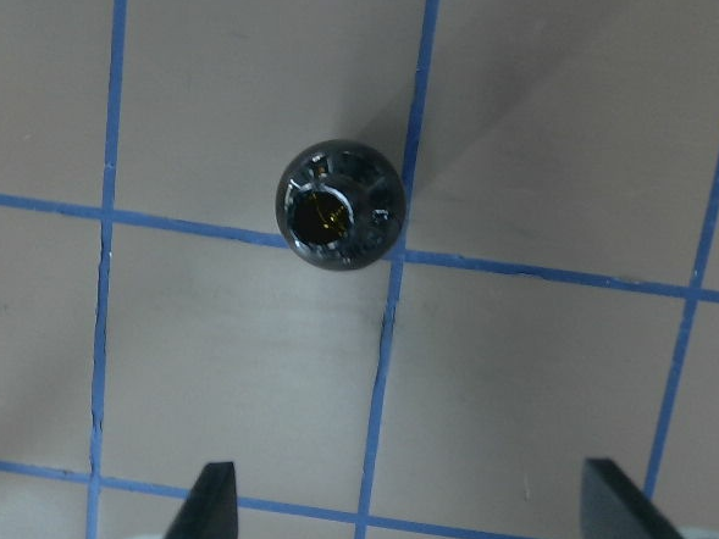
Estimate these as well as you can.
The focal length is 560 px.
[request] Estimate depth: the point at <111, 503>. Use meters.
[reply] Close to 0.474 m.
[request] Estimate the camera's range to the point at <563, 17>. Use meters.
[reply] Around 0.397 m.
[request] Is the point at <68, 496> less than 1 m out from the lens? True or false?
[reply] True.
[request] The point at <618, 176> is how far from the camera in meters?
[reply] It's 0.413 m away.
